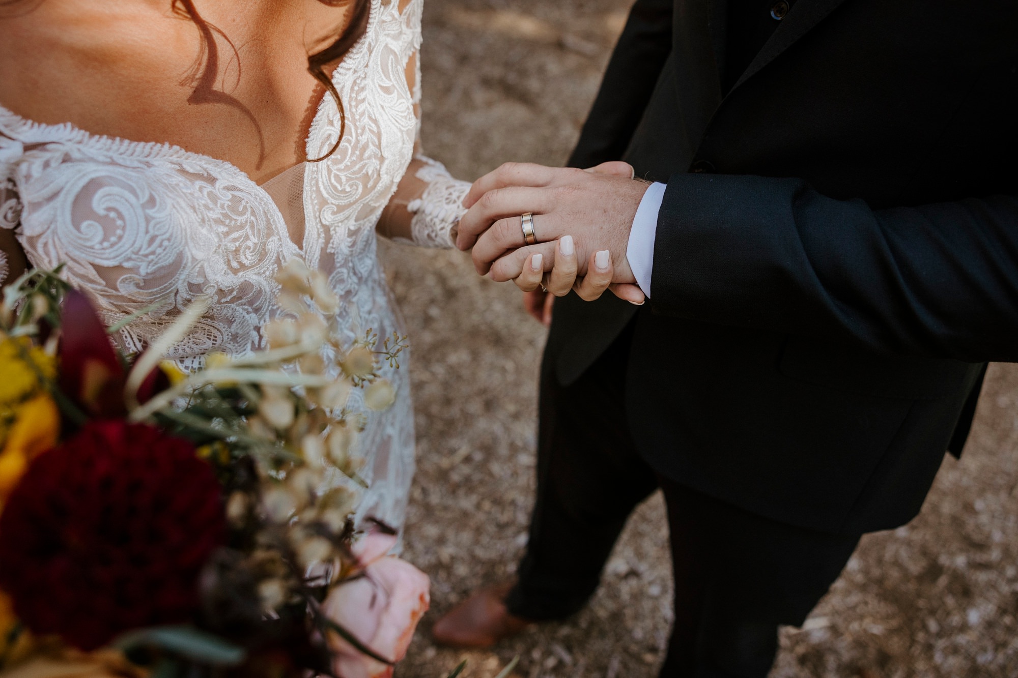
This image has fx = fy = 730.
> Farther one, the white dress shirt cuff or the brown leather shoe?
It would be the brown leather shoe.
